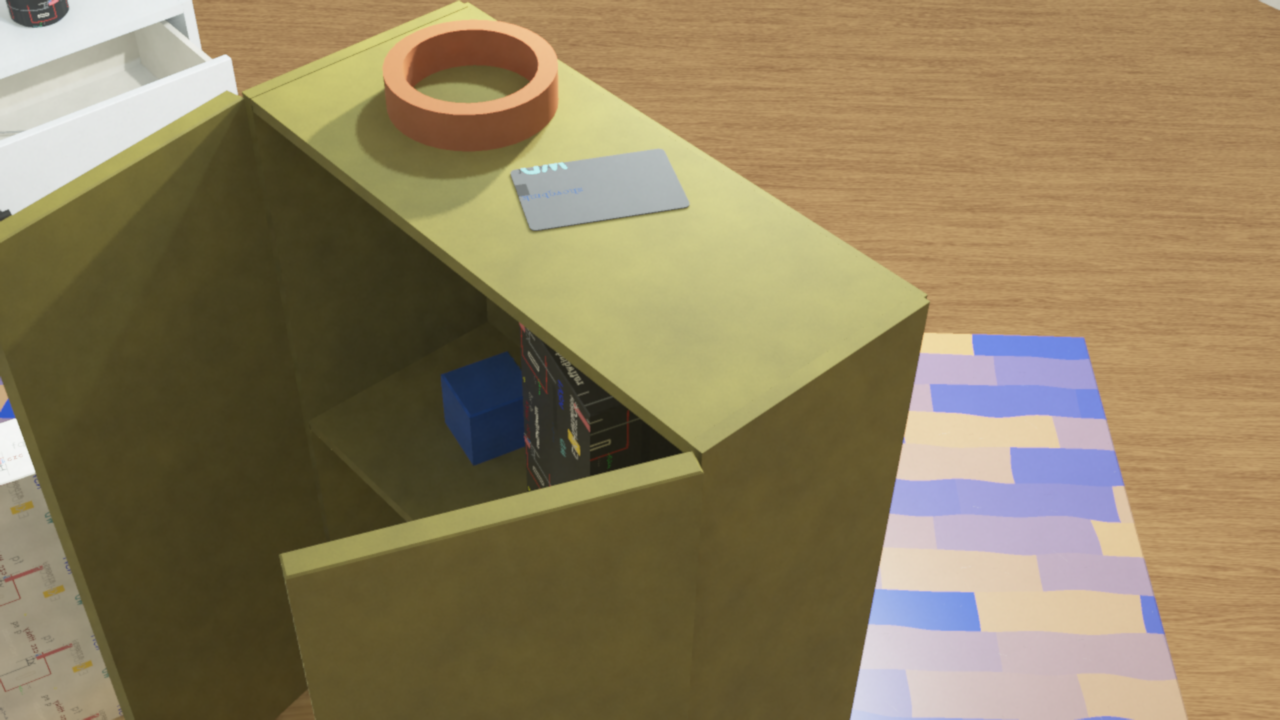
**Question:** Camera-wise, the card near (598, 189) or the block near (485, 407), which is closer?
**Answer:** the card

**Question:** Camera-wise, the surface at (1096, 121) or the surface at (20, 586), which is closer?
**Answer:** the surface at (20, 586)

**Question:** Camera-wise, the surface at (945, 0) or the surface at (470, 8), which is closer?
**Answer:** the surface at (470, 8)

